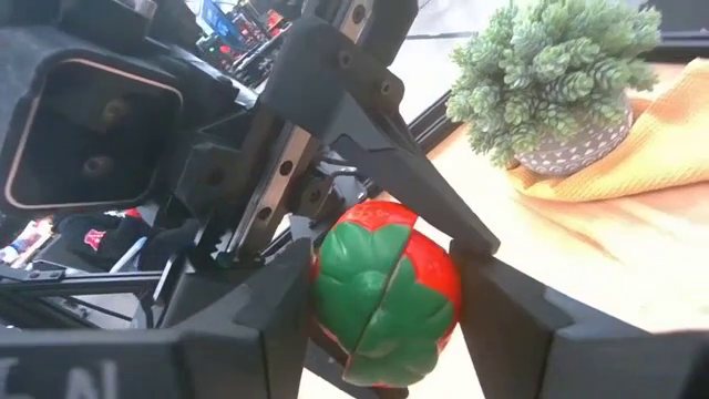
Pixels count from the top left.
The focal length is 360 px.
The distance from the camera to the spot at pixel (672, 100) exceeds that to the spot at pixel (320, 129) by 6.3 inches.
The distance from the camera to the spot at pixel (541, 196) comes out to 12.2 inches.
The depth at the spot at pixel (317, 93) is 4.3 inches.
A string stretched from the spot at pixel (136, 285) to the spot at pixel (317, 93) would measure 18.7 inches.
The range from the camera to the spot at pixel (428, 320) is 3.3 inches.
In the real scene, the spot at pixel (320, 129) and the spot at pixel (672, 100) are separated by 12.1 inches, point to point.
